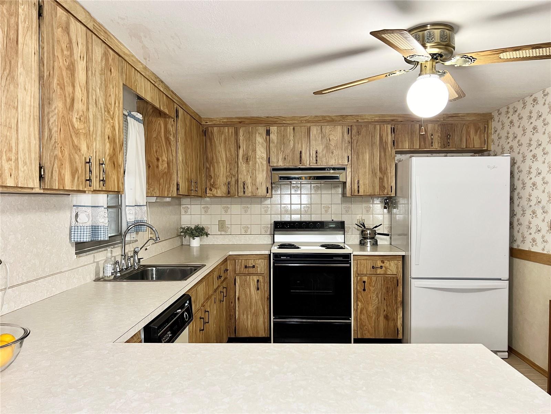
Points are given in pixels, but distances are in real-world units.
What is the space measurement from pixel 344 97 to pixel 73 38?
2110mm

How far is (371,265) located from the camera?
12.0ft

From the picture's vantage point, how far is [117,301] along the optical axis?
73.7 inches

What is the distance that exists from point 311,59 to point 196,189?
1.86m

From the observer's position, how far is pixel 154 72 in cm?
258

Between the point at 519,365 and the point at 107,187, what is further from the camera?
the point at 519,365

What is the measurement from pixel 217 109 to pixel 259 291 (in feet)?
5.89

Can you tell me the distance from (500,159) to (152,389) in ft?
10.7

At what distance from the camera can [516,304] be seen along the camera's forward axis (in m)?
3.36

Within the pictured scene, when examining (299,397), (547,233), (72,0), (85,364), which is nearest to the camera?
(299,397)

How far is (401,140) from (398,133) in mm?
80

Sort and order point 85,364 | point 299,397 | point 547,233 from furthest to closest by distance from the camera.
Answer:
point 547,233 → point 85,364 → point 299,397

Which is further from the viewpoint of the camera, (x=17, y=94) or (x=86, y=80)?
(x=86, y=80)

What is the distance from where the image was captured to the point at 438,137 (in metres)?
3.82

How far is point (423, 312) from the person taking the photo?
10.9 feet

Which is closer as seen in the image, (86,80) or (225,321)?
(86,80)

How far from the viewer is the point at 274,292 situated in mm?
3709

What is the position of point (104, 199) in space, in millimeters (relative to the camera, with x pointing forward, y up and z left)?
(2369, 44, 1056)

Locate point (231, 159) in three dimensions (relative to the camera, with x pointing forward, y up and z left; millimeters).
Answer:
(3990, 494, 458)

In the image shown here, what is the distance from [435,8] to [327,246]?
8.34 feet

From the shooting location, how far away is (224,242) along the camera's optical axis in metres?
4.35

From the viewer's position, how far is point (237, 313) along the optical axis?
3.76 metres

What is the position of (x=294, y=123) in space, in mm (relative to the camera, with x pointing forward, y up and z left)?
(3918, 851, -199)
